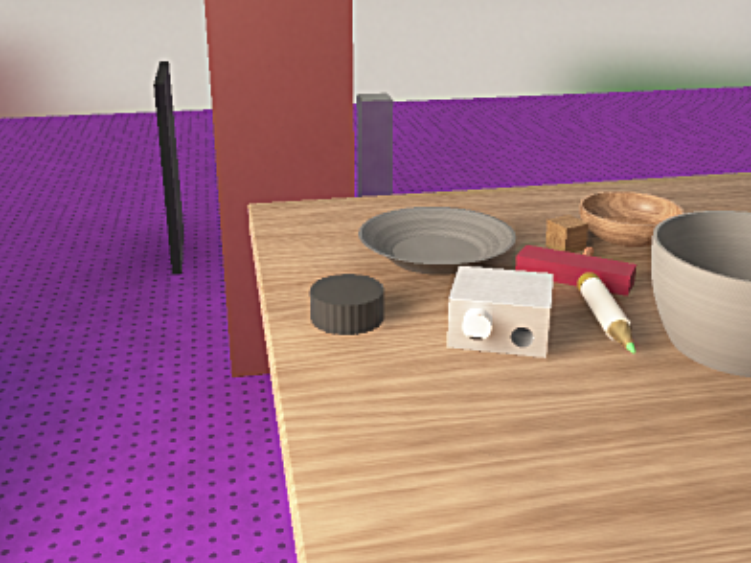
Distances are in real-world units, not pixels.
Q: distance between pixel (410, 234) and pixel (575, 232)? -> 152 millimetres
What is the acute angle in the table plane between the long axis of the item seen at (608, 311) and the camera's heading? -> 2 deg
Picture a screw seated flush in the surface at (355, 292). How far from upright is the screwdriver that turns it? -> 0 deg
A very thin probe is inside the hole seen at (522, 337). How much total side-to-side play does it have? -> 16 millimetres
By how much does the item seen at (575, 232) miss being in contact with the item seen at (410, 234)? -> 36 millimetres
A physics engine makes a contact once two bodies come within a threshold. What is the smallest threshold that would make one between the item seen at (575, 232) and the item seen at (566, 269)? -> 33 millimetres
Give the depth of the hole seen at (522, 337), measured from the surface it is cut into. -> 25 millimetres
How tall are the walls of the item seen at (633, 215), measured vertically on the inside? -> 23 millimetres
